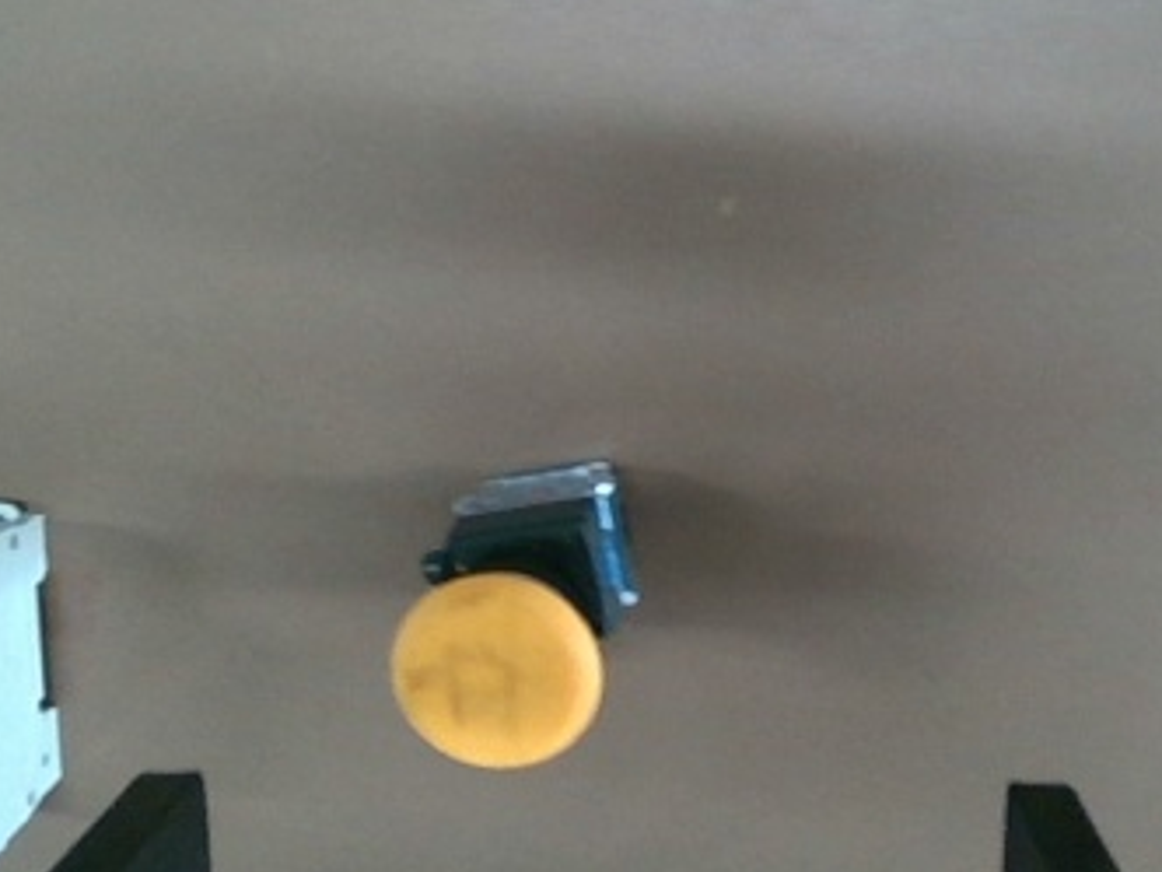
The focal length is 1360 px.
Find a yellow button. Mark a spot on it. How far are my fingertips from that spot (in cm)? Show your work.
Where the fingertips would meet: pixel (619, 817), depth ~ 16.4 cm
Yellow button: pixel (495, 660), depth ~ 24.9 cm
Forward = object depth - fingertip depth = 24.9 - 16.4 = 8.5 cm
Right of the fingertips ~ -2.8 cm
Down from the fingertips ~ 0.2 cm
Straight-line distance = sqrt(forward**2 + right**2 + down**2) = sqrt(8.5**2 + (-2.8)**2 + 0.2**2) = 9.0 cm
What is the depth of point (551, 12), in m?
0.300
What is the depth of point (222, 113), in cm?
30.7
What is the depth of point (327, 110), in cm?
30.6
